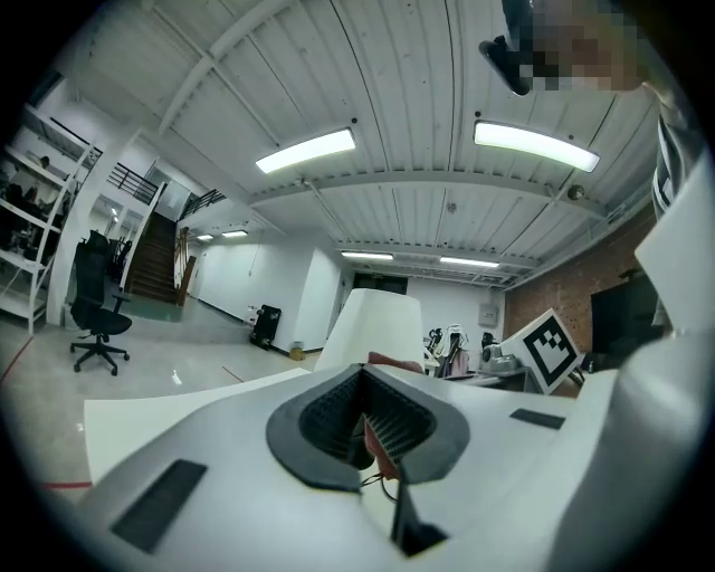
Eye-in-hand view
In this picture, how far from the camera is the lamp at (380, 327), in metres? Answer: 0.256 metres.
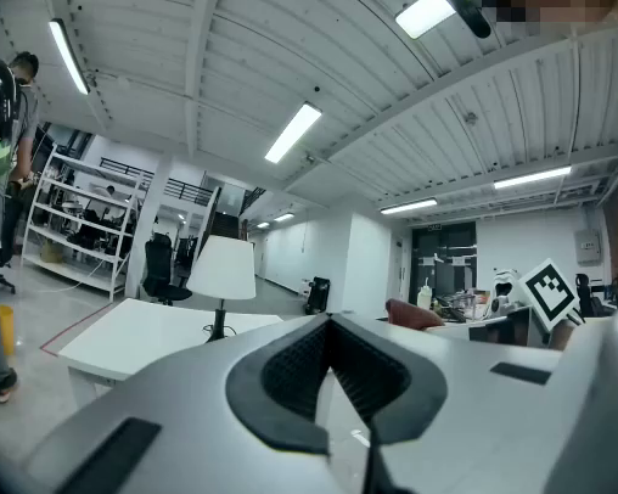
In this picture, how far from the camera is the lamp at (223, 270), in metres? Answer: 0.501 metres.
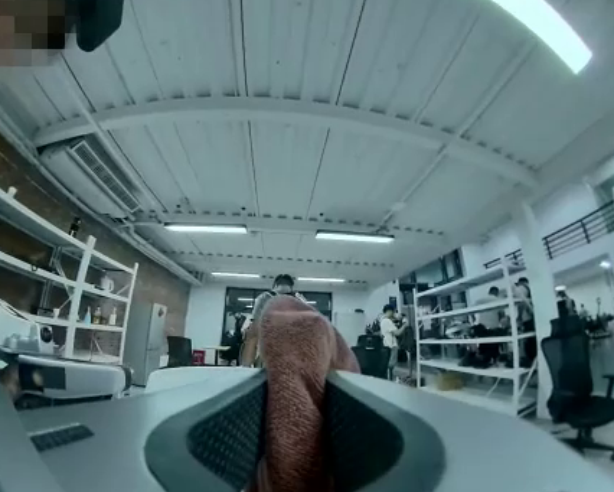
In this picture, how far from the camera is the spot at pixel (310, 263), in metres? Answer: 5.161 metres.
